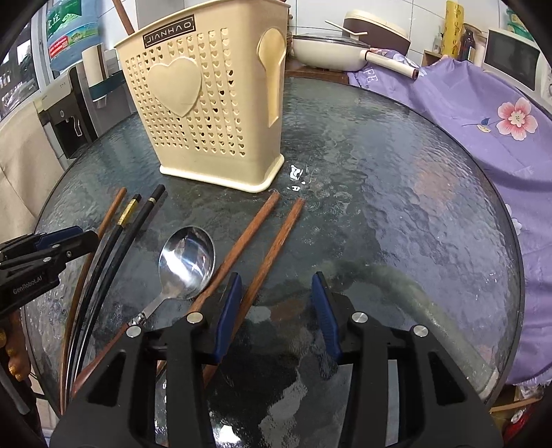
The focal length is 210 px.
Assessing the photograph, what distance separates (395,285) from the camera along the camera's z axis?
128 mm

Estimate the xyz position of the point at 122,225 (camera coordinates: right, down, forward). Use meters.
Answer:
(-0.143, 0.003, 0.161)

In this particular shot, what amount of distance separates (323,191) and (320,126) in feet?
0.47

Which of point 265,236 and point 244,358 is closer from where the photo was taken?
point 244,358

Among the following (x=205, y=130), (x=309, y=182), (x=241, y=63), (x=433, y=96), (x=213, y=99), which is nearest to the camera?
(x=241, y=63)

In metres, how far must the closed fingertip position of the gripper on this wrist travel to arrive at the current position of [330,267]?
0.04

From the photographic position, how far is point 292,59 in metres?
0.72

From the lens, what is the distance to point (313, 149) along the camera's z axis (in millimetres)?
235

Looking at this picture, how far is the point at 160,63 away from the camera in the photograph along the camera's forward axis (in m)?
0.11

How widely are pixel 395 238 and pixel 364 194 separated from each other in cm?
5.3

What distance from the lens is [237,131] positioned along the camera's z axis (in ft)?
0.47

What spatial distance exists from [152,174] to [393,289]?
266mm

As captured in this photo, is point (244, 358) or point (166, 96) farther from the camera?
point (166, 96)

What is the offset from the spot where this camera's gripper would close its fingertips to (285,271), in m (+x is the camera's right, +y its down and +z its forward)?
(0.005, -0.004, 0.011)

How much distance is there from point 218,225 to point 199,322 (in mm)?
100

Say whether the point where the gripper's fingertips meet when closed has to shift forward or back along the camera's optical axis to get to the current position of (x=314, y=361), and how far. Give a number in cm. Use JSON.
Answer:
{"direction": "back", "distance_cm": 2.8}

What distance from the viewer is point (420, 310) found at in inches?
4.50

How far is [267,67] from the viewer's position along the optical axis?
0.383 ft

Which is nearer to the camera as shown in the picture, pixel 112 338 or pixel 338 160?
pixel 112 338

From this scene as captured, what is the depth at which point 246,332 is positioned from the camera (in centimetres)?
11.4

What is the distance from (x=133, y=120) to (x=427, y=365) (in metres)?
0.57

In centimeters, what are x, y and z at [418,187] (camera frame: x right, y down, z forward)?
(15.6, -3.8, 19.3)

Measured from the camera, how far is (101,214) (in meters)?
0.18

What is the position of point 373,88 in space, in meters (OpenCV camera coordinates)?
(0.317, -0.440, 0.539)

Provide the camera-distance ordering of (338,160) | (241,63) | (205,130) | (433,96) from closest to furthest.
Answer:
(241,63) < (205,130) < (338,160) < (433,96)

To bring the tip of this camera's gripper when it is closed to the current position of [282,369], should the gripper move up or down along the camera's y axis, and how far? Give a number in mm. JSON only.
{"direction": "down", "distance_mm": 46}

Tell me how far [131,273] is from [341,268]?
0.524 ft
